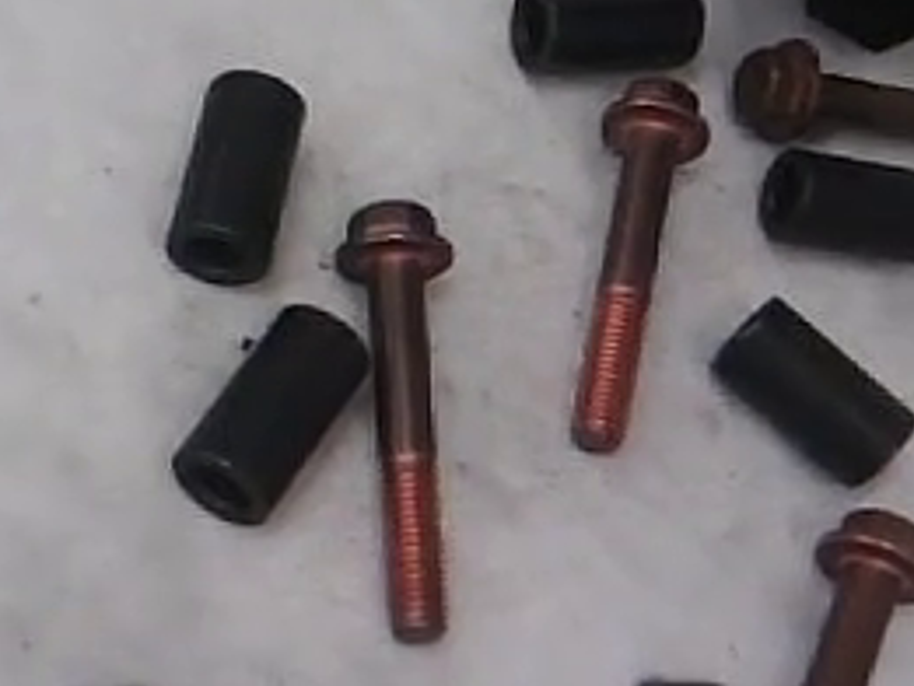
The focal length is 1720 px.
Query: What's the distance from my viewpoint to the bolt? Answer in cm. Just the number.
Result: 27.7
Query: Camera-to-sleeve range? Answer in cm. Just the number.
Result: 26.5
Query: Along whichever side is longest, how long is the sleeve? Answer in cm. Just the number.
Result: 3.7
